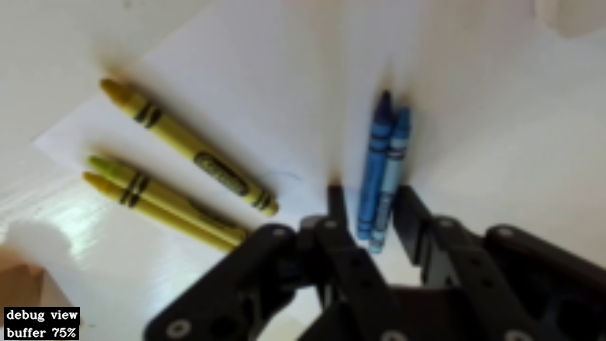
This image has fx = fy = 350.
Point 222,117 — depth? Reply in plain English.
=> The z-distance from the camera to point 222,117 is 13.8 cm.
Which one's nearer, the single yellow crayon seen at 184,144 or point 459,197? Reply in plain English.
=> The single yellow crayon seen at 184,144 and point 459,197 differ in depth, and the closer of them is the single yellow crayon seen at 184,144.
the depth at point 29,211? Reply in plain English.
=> The z-distance from the camera to point 29,211 is 16.3 cm.
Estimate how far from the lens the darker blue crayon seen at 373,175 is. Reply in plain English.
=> The darker blue crayon seen at 373,175 lies at roughly 15.4 cm from the camera.
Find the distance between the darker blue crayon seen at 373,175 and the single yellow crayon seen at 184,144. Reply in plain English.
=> Going straight from the darker blue crayon seen at 373,175 to the single yellow crayon seen at 184,144 covers 8.0 cm.
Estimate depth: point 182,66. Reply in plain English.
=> The distance between the lens and point 182,66 is 12.3 cm.
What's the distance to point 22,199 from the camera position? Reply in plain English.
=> Relative to the camera, point 22,199 sits at a depth of 15.8 cm.
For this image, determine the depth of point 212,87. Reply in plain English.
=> From where the picture was taken, point 212,87 is about 13.0 cm away.
